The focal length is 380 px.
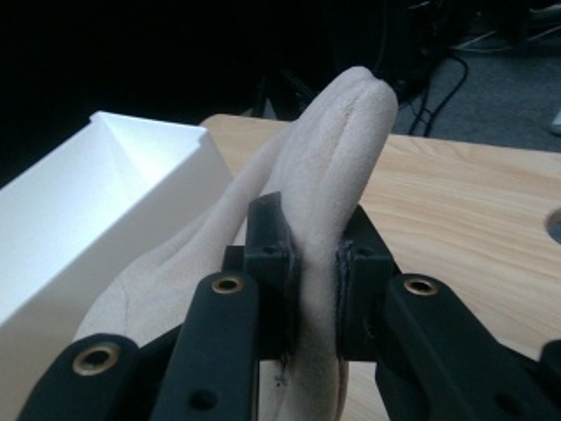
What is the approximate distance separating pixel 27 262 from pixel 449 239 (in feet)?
1.430

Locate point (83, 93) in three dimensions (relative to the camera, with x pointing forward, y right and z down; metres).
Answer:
(0.882, -0.469, -0.278)

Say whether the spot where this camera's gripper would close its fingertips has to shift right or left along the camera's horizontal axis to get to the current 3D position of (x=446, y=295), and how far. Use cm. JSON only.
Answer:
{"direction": "right", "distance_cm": 2.6}

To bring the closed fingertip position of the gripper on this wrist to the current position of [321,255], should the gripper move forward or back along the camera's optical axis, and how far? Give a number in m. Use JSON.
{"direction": "back", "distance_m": 0.028}

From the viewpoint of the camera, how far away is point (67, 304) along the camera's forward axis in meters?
0.248

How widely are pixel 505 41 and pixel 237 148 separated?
63.74 inches

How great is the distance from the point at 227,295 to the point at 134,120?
0.360 meters

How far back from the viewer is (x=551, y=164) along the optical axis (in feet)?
1.170

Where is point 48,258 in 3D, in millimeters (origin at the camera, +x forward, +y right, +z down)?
(426, -268, 56)

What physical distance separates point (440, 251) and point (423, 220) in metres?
0.040

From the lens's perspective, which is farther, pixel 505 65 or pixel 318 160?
pixel 505 65

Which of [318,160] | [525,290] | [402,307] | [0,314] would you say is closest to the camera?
[402,307]

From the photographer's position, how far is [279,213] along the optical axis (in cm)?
9.6

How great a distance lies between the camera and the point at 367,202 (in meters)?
0.397

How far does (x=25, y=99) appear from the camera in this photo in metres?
0.768

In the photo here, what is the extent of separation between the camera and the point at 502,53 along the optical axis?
1.604m

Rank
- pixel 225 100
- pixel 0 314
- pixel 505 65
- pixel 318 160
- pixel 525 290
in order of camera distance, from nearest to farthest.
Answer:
pixel 318 160 < pixel 525 290 < pixel 0 314 < pixel 225 100 < pixel 505 65

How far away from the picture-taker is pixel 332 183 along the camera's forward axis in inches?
3.42

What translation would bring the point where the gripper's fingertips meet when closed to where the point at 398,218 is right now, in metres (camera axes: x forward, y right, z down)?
(0.256, 0.109, 0.001)

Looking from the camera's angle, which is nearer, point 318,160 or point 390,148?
point 318,160

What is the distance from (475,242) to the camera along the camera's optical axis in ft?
1.063

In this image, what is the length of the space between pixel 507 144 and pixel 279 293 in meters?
1.385

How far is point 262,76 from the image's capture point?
1503mm

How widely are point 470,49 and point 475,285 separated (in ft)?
5.683

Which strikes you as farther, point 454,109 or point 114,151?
point 454,109

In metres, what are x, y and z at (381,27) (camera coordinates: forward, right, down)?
(1.323, 0.347, -0.632)

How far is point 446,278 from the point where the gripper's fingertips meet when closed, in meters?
0.239
